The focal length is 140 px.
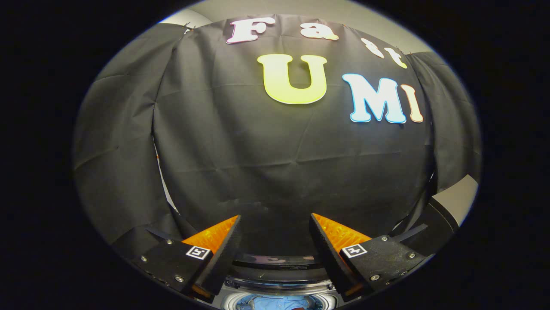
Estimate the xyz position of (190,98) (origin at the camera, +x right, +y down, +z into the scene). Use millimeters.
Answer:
(-366, -295, 441)

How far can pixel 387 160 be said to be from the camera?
23.01 inches

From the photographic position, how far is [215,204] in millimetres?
567

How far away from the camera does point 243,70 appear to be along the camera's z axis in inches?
18.93

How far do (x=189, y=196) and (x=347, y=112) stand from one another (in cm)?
83.7

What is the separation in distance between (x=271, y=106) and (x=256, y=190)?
0.414 meters

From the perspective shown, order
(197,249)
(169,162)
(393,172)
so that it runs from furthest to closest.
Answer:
(393,172) > (169,162) > (197,249)

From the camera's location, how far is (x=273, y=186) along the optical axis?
0.612m

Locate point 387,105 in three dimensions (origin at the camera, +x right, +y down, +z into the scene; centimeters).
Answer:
(56.1, -32.7, 51.3)

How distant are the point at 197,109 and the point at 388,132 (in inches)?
35.54

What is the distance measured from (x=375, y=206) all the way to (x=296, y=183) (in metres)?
0.538

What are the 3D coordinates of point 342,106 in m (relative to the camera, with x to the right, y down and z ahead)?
(0.290, -0.281, 0.555)

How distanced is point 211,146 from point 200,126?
0.343 ft

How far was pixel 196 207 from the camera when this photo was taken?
21.22 inches

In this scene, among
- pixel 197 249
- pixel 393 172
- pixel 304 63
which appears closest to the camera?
pixel 197 249

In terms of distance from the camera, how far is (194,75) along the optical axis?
1.385ft

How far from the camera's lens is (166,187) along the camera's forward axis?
18.34 inches

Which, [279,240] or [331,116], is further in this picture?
[279,240]

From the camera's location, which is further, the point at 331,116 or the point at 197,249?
the point at 331,116

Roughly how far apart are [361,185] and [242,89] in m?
0.768

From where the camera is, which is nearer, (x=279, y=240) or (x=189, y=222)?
(x=189, y=222)

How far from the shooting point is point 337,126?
57.6cm

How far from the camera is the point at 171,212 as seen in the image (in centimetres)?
43.9
